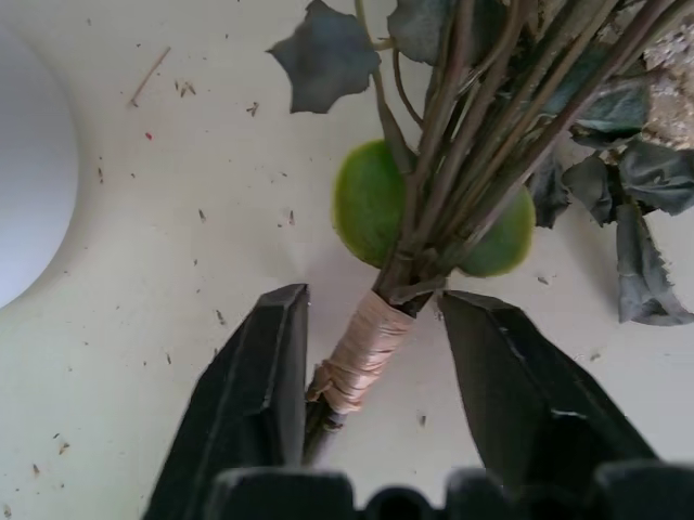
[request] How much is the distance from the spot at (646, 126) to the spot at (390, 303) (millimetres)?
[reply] About 76 mm.
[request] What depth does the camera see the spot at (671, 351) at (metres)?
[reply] About 0.118 m.
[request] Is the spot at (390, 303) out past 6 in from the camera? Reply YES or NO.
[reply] NO.
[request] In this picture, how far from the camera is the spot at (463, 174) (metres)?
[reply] About 0.090 m.
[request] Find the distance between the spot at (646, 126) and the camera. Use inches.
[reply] About 4.1 in.
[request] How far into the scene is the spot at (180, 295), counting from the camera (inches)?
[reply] About 4.7 in.
